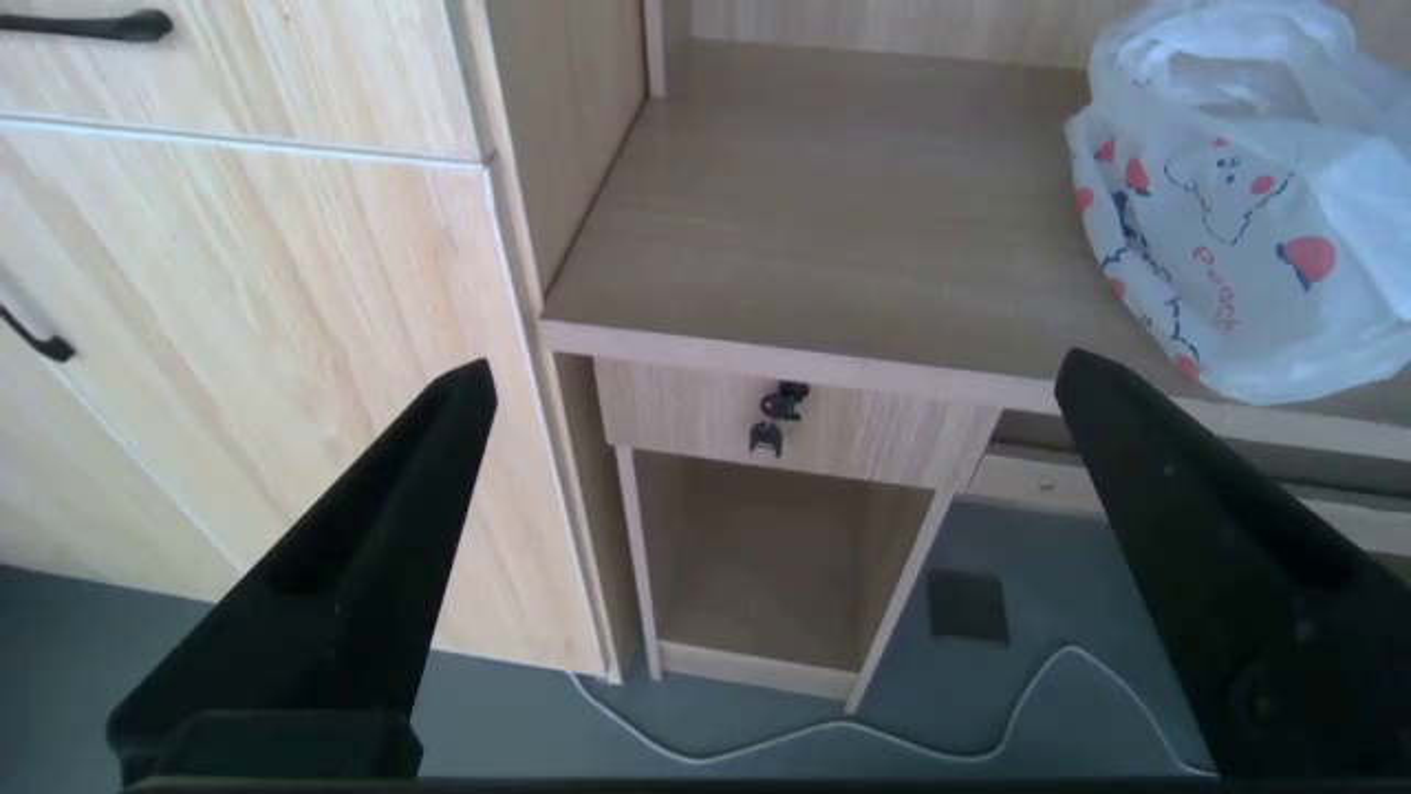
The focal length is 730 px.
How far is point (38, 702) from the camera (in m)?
0.971
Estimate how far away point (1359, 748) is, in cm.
7.0
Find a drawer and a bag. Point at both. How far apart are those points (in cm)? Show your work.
Drawer: pixel (684, 411), depth ≈ 53.3 cm
Bag: pixel (1242, 131), depth ≈ 40.4 cm
Offset in the image plane ≈ 35.4 cm
Depth offset = 53.3 - 40.4 = 12.9 cm
Total distance = sqrt(offset in the image plane^2 + depth offset^2) = sqrt(35.4^2 + 12.9^2) = 37.7 cm
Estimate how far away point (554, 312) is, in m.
0.482
